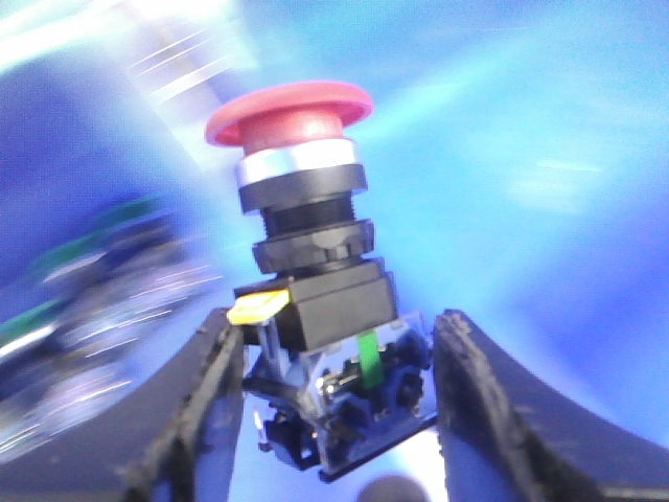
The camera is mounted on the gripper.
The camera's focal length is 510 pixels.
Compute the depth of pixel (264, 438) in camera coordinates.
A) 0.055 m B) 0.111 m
B
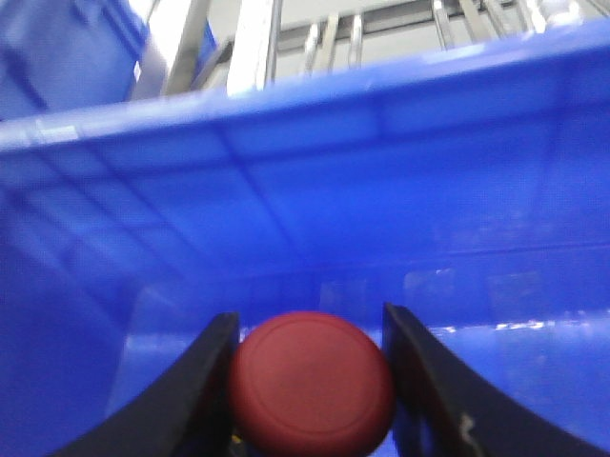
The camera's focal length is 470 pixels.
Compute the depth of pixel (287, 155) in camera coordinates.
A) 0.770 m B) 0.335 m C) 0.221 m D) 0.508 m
C
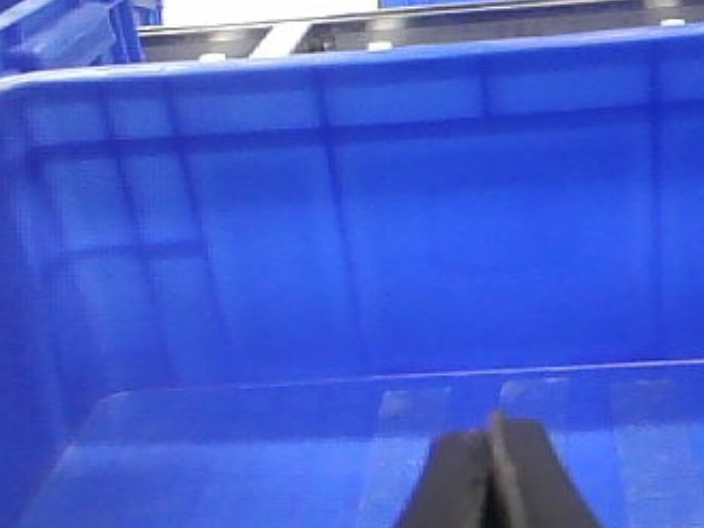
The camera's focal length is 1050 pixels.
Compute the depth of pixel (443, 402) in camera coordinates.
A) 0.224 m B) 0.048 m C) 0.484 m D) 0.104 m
C
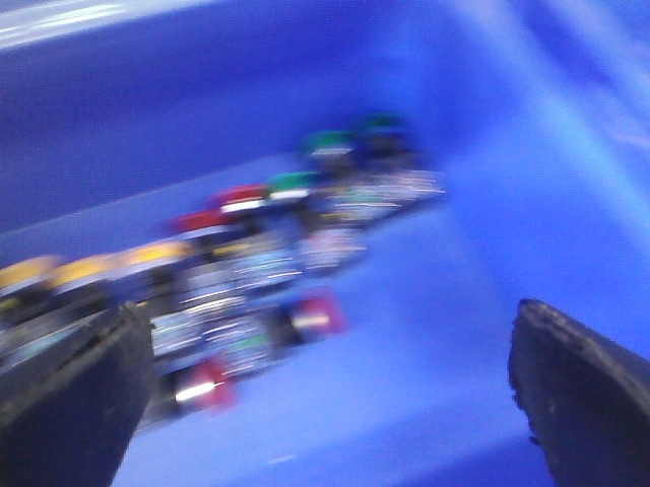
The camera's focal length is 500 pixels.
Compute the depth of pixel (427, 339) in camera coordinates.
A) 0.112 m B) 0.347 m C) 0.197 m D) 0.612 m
B
